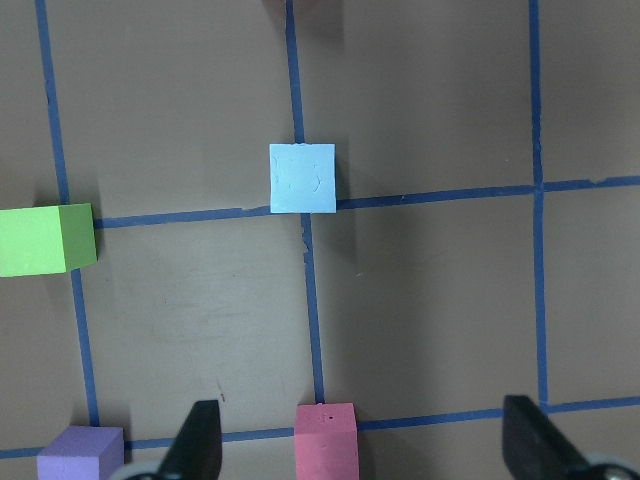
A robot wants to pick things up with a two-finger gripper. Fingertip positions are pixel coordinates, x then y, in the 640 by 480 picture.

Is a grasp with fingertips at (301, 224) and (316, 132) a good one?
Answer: Yes

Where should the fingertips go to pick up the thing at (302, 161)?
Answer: [[262, 180], [344, 179]]

